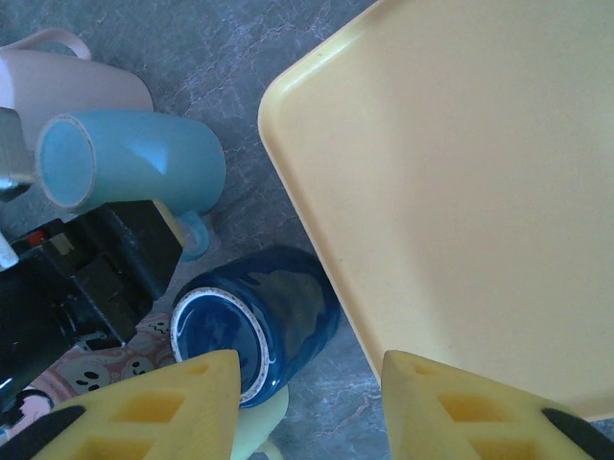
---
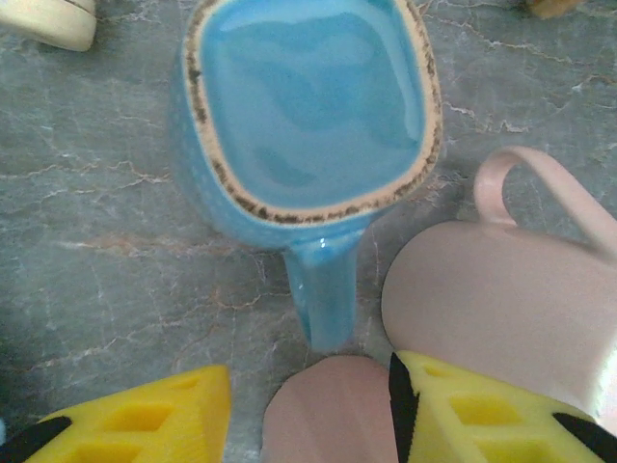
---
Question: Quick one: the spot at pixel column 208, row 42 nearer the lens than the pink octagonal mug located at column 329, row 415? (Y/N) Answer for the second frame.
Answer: Y

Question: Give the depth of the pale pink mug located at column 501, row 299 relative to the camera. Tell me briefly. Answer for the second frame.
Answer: The pale pink mug located at column 501, row 299 sits about 0.119 m away.

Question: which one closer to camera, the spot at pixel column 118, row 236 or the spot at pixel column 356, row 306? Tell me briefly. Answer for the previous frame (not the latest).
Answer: The spot at pixel column 118, row 236.

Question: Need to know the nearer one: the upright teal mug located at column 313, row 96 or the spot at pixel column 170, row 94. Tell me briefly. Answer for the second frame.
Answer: The upright teal mug located at column 313, row 96 is nearer the lens.

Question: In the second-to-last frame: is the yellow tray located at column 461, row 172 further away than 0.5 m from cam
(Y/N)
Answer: N

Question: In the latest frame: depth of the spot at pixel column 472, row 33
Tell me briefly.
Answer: The depth is 0.187 m.

